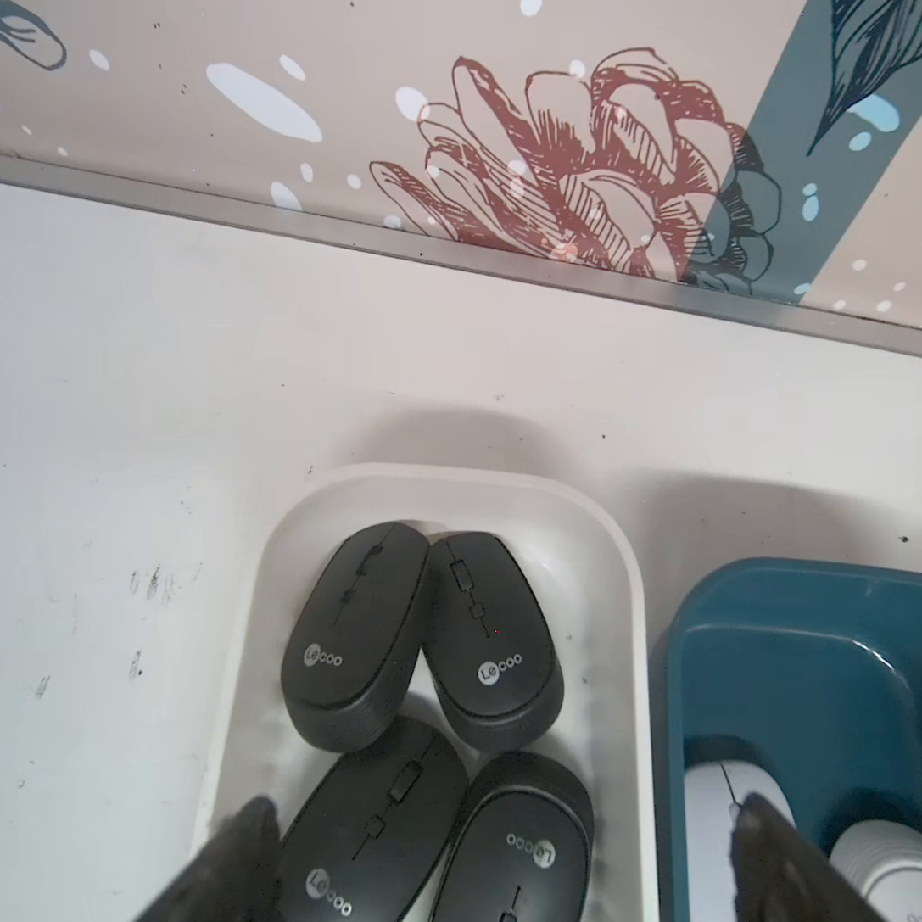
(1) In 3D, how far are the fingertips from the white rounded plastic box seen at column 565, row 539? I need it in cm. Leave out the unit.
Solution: 18.2
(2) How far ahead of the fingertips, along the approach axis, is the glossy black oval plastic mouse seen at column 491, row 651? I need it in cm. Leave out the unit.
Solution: 13.7
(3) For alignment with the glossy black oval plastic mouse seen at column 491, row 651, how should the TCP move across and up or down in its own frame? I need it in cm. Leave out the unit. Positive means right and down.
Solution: -0.4, 8.6
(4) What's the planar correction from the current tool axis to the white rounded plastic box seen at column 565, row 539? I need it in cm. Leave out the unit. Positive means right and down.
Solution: 3.1, 5.1
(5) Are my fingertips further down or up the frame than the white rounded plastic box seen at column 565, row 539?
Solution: down
